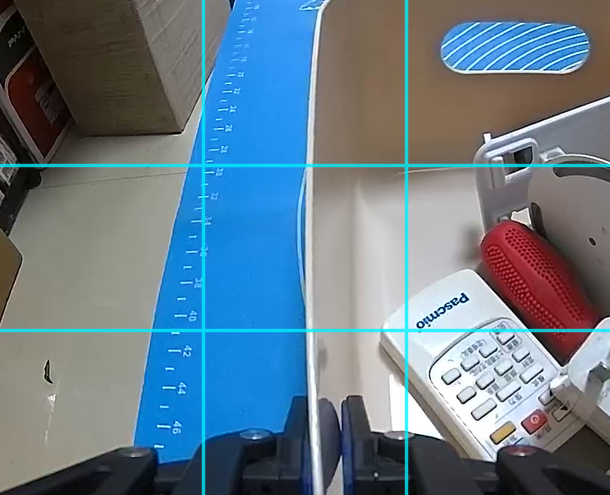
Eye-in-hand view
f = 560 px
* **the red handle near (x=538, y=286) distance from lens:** 8.8 inches
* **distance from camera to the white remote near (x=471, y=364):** 8.7 inches
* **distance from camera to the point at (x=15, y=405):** 29.7 inches
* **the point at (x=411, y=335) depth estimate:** 9.1 inches
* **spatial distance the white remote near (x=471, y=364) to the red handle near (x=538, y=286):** 1.8 inches
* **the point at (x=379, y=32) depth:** 9.7 inches
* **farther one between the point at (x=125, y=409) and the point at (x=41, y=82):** the point at (x=41, y=82)
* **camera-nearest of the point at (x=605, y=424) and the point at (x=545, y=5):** the point at (x=605, y=424)
